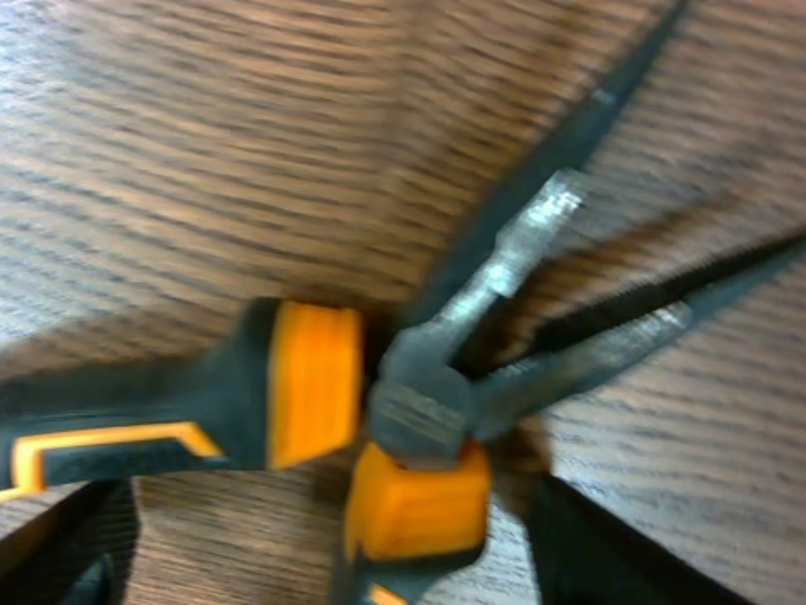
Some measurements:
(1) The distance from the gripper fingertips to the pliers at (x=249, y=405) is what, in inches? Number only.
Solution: 1.3
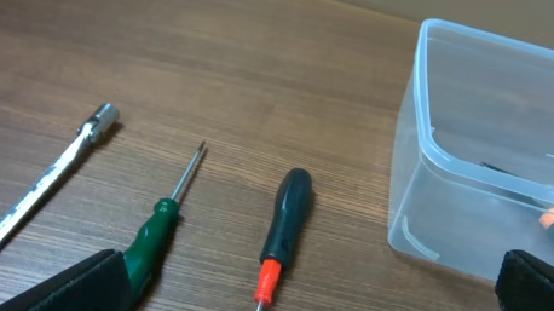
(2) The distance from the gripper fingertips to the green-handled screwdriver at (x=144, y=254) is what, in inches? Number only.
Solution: 6.3
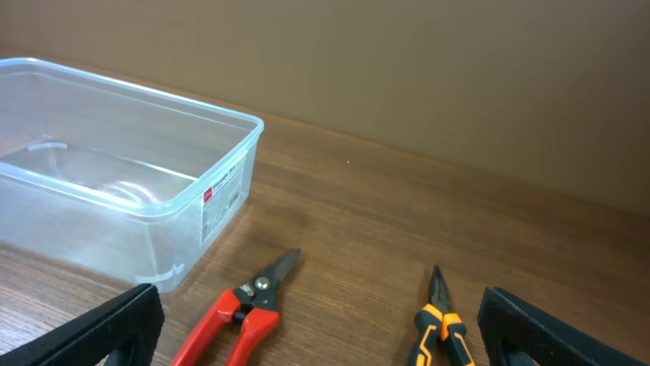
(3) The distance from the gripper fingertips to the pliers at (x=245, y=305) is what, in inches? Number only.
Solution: 7.3
